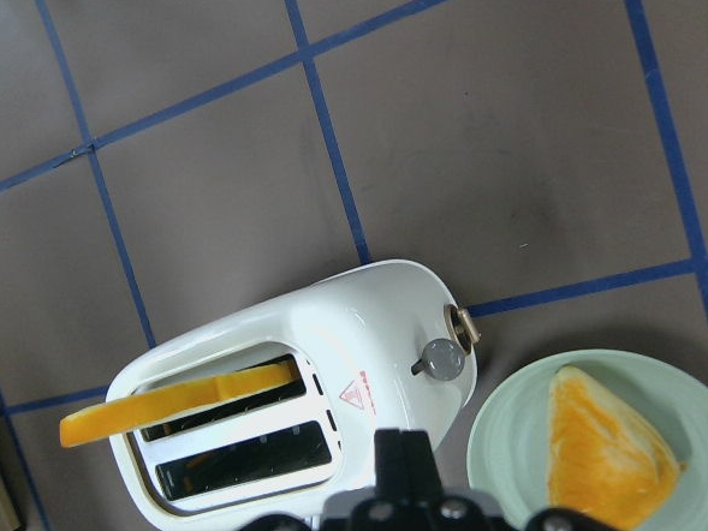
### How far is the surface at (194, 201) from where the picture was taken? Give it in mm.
516 mm.

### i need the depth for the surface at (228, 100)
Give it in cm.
47.8 cm.

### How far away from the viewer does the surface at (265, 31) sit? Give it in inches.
17.7 in.

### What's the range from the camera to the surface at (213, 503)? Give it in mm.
342 mm.

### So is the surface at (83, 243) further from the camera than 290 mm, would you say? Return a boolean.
True

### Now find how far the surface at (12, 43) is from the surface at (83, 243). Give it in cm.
23.0 cm.

